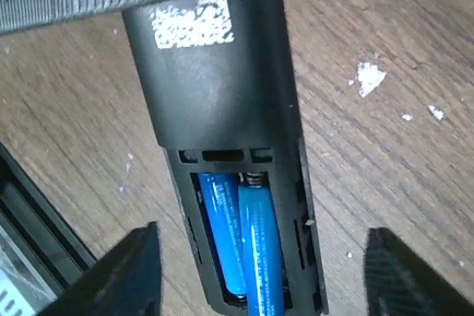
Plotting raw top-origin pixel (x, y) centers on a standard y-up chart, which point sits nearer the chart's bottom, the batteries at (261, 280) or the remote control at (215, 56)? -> The remote control
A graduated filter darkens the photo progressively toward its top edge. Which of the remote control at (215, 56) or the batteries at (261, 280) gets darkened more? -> The remote control
